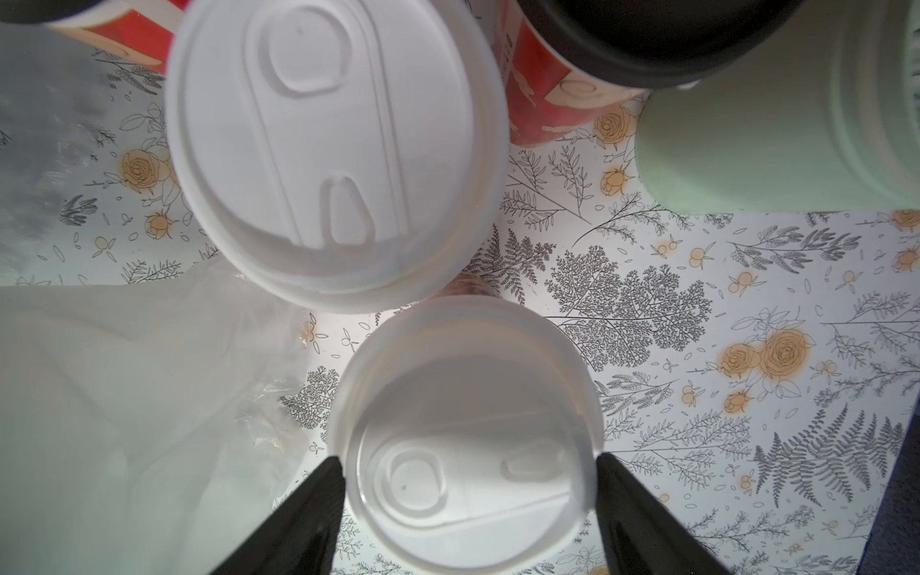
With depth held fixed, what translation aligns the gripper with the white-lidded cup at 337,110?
Left: 3.0 centimeters, up: 8.9 centimeters
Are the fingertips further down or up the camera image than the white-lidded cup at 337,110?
Down
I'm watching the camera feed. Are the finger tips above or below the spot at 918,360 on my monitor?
Below
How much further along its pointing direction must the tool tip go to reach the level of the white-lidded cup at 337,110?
2.1 centimeters
